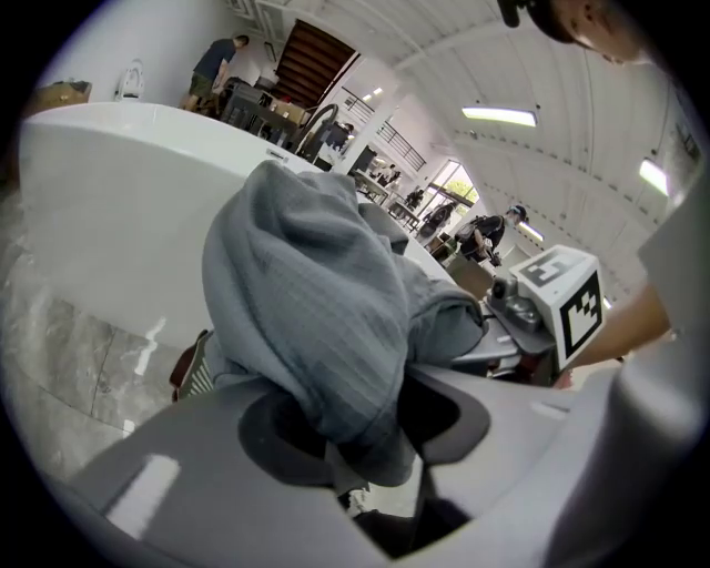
What's the distance to the point at (440, 172) from the camera position?
(A) 14.5 meters
(B) 61.9 meters
(C) 30.0 meters
(D) 7.0 meters

D

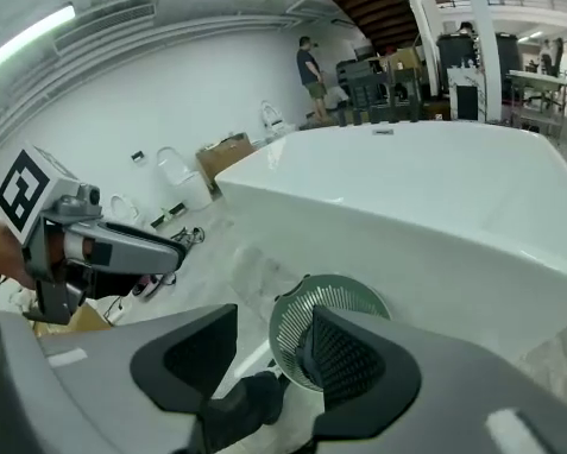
What's the distance to the basket near (297, 311) from the camera position?
(A) 0.4 meters
(B) 0.6 meters

B

